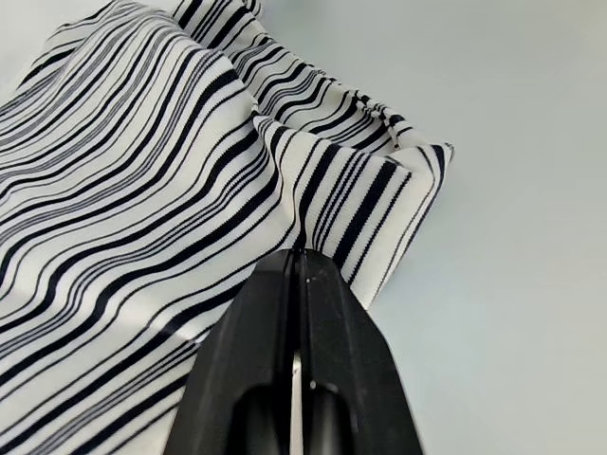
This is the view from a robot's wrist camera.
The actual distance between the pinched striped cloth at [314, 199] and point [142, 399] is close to 3.3 inches.
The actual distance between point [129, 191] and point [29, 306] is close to 2.4 inches.
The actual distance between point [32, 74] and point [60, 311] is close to 6.5 inches.
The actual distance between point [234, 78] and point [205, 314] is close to 4.1 inches.
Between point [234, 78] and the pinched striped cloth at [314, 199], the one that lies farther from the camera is point [234, 78].
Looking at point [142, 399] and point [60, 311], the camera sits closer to point [142, 399].
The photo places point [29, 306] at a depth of 4.5 inches.
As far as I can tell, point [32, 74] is 6.9 inches from the camera.
